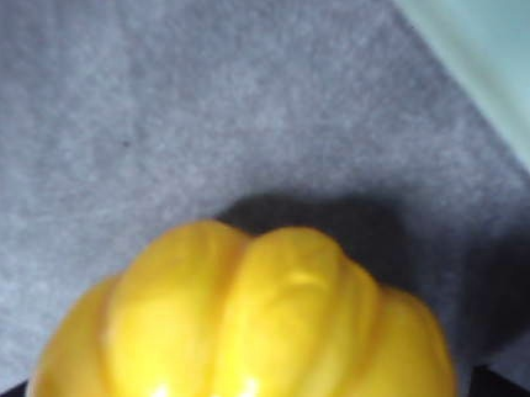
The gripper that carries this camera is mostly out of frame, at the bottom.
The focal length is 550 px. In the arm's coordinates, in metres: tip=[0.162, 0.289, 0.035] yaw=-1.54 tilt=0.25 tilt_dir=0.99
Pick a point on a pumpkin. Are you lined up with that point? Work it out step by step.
Pumpkin: at (248, 380)
Spot straight below the gripper: (268, 387)
Gap right in the picture ≈ 0.005 m (as if seen from straight overhead; perspective puts the point's pixel left of the landing spot)
Gap up in the picture ≈ 0.020 m
Picture right, in the arm's axes = (cos(yaw), sin(yaw)) = (cos(-1.54), sin(-1.54)) = (0.031, -1.000)
Picture up, in the arm's axes = (-sin(yaw), cos(yaw)) = (1.000, 0.031)
Move = gap right × picture right + gap up × picture up = 0.005 × (0.031, -1.000) + 0.020 × (1.000, 0.031) = (0.020, -0.004) m
Target = tip + move = (0.162, 0.289) + (0.020, -0.004) = (0.182, 0.285) m
Length of the move = √(0.020² + (-0.004)²) = 0.02040 m
Lined up (within 0.02 m)? 0.02040 ≥ 0.02, so no
